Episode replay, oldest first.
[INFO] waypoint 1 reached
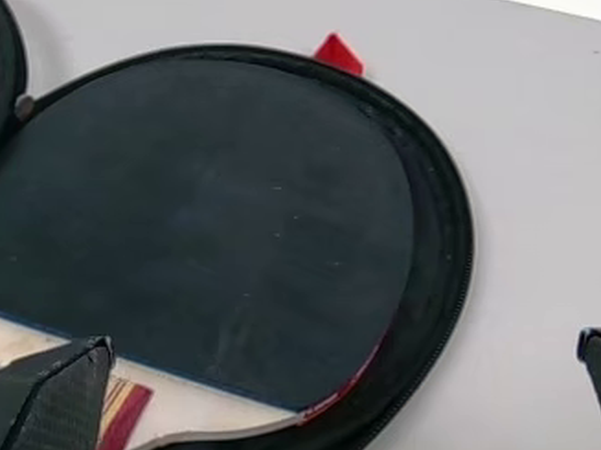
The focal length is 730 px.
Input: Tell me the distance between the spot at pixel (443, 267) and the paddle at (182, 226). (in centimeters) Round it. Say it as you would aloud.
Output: nine centimetres
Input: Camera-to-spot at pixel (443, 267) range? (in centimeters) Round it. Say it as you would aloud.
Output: twenty-six centimetres
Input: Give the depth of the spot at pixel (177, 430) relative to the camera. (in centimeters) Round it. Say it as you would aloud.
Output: twenty centimetres
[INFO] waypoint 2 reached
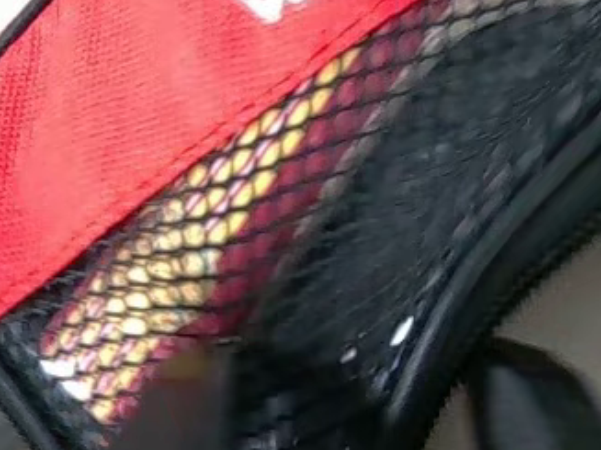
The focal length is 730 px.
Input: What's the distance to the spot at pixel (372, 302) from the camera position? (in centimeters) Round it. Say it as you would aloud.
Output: nine centimetres
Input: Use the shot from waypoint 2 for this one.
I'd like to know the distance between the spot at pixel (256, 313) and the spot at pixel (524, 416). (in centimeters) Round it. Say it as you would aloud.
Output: four centimetres
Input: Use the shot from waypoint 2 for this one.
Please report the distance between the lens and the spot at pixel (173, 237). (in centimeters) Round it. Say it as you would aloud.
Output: eleven centimetres
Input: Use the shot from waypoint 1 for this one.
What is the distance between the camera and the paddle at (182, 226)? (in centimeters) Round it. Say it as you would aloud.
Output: twenty-six centimetres
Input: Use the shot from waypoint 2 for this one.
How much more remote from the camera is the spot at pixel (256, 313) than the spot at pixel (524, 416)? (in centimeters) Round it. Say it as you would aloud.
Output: two centimetres
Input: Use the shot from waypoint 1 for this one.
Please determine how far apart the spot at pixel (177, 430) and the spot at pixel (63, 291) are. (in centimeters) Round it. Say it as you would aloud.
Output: seven centimetres
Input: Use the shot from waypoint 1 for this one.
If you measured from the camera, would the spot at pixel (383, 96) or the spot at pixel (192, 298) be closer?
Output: the spot at pixel (192, 298)
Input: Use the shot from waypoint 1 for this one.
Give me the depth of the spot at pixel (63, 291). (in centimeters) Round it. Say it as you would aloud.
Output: twenty-three centimetres
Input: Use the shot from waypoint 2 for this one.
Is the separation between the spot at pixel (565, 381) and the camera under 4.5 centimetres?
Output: no
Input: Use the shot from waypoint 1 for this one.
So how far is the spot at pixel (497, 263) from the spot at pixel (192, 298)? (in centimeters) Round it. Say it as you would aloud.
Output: eleven centimetres
